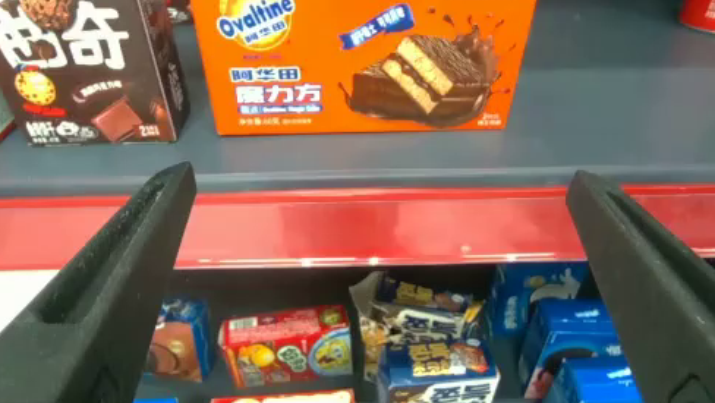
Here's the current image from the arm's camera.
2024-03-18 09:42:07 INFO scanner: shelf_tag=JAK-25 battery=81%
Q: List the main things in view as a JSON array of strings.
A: ["orange Ovaltine box", "dark brown snack box", "red snack box", "blue boxes", "crumpled snack packaging", "grey shelf with red edge", "two dark gripper fingers"]
Q: Does the flat orange cardboard box at x=365, y=37 lie beyond 100 millimetres of the camera? (Y/N)
A: Y
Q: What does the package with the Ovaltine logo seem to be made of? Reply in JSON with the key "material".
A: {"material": "cardboard"}
Q: Please report the distance between the lens and the surface at x=570, y=112. No need to be exact. Reply in plain English.
A: Around 312 millimetres.
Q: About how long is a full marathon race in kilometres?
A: A full marathon is about 42.2 kilometres long.
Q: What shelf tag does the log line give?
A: The shelf tag in the log line is JAK-25.
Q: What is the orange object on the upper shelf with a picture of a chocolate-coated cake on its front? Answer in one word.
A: Box
